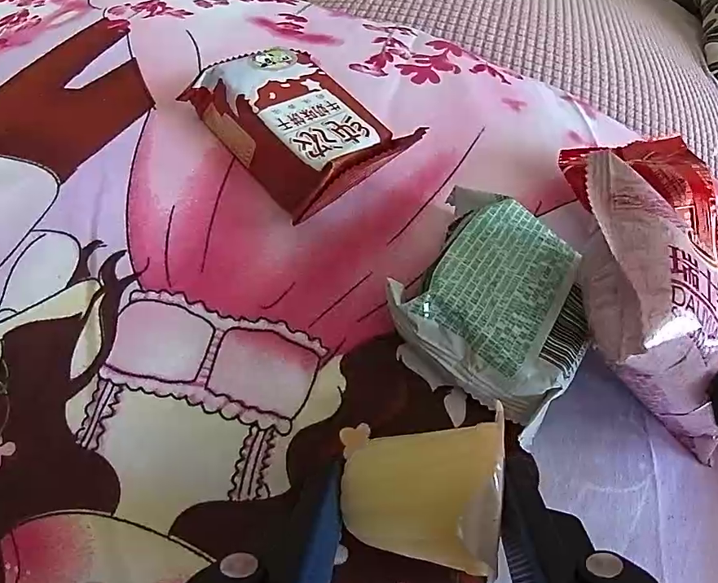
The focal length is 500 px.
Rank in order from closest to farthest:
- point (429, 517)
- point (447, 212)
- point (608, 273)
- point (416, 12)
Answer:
point (429, 517)
point (608, 273)
point (447, 212)
point (416, 12)

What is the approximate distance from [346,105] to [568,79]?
0.647ft

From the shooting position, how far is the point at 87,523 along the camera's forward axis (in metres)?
0.103

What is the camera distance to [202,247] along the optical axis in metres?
0.149

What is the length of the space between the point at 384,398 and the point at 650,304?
0.075m

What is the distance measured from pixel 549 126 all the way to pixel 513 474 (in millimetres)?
193

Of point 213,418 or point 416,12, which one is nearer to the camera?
point 213,418

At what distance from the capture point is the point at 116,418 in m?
0.118

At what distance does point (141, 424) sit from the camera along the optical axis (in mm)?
119

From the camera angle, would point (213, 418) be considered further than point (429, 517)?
Yes

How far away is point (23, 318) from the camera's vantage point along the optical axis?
0.400 feet

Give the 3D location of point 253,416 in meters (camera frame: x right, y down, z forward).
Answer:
(-0.028, 0.032, 0.128)

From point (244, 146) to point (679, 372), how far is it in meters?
0.152

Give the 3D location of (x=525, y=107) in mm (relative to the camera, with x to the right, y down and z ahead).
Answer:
(83, -96, 236)

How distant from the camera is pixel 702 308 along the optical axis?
10.4 cm

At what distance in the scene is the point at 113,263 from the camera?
13.7cm

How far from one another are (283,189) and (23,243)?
87mm

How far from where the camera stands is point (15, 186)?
0.140 m

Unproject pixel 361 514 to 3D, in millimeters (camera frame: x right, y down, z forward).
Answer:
(0, 49, 102)

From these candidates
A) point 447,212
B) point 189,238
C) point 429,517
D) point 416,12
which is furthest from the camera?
point 416,12

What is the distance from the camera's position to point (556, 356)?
12.8 centimetres

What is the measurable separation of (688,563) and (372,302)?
13.8cm
